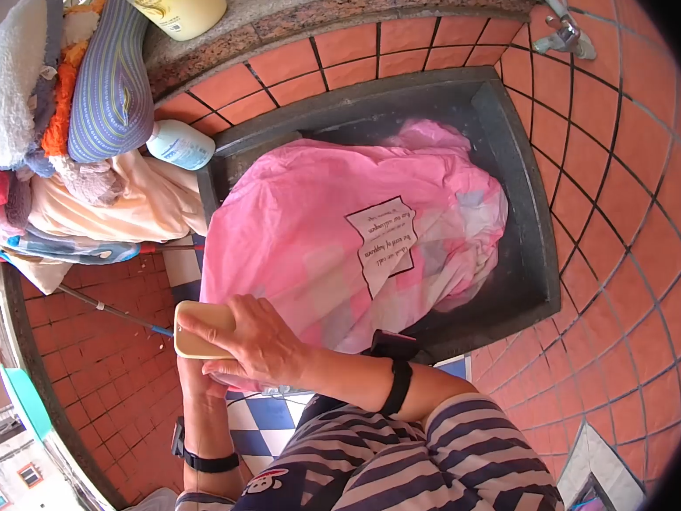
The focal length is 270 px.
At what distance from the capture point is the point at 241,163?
527 millimetres

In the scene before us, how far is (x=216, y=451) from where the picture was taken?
266 millimetres

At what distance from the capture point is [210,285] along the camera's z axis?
1.159 feet

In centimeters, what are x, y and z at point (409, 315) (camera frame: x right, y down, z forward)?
(13.8, 11.8, 51.0)

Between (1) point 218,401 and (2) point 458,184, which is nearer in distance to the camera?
(1) point 218,401

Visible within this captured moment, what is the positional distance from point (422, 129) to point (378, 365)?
1.629 ft

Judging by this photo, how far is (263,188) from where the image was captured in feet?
1.428

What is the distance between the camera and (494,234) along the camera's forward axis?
0.527 meters

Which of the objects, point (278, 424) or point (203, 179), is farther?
point (278, 424)

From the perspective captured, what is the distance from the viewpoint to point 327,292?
0.424 metres

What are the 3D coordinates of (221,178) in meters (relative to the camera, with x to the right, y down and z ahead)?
(-0.264, -0.173, 0.543)

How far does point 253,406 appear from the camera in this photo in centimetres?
127.6

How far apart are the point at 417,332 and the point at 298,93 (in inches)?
21.48

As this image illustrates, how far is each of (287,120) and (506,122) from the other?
461mm

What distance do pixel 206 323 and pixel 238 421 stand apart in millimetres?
1404

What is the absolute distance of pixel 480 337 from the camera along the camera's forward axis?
18.92 inches

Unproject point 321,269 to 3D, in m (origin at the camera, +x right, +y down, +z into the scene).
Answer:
(-0.030, 0.021, 0.416)

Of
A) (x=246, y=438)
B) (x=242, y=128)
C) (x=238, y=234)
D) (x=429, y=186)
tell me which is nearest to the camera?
(x=238, y=234)

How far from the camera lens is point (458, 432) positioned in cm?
21.6

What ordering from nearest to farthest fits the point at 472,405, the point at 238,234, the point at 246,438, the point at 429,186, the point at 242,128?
1. the point at 472,405
2. the point at 238,234
3. the point at 242,128
4. the point at 429,186
5. the point at 246,438

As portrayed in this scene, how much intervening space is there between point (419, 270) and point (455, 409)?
0.306 m

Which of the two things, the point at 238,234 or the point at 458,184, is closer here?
the point at 238,234

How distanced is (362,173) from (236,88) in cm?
29.5
